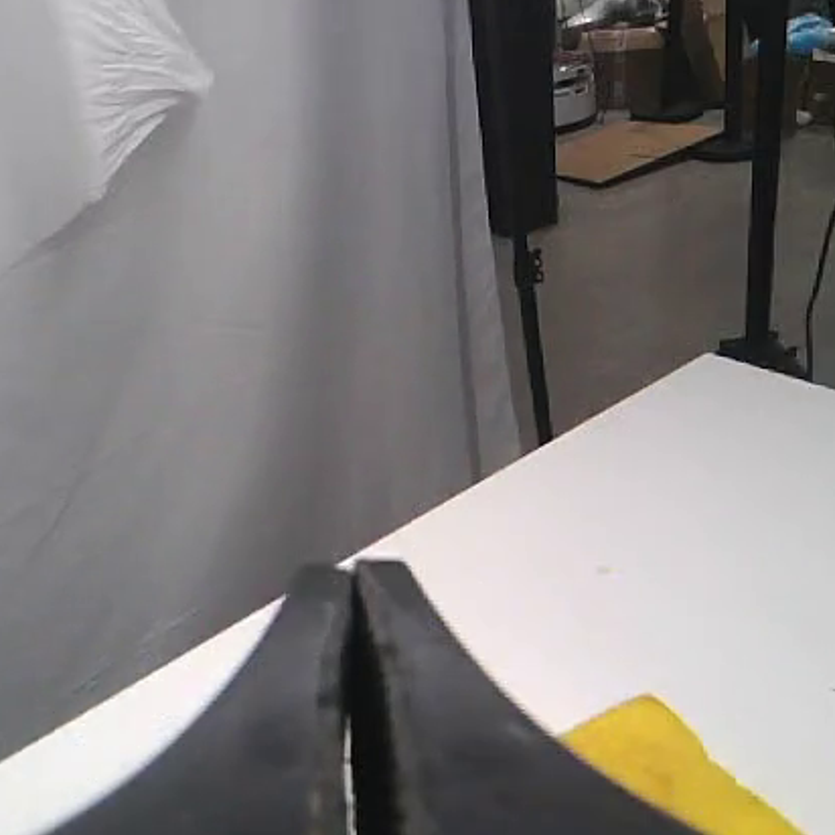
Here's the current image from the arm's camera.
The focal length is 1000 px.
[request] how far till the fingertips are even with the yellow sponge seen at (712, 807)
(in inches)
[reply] 9.5
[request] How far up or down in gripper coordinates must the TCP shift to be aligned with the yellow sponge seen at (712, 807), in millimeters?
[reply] down by 238
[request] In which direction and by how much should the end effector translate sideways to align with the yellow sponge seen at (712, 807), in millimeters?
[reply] right by 155
